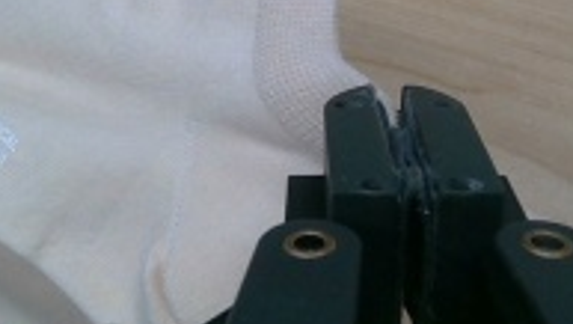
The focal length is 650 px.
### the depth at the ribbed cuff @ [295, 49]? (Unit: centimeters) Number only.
11.7

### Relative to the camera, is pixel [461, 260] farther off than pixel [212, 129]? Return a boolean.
False

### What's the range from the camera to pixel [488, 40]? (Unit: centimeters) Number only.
19.9

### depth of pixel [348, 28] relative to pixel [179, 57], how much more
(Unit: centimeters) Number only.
9.3

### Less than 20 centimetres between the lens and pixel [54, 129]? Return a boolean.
True

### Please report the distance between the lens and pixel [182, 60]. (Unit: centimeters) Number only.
12.7

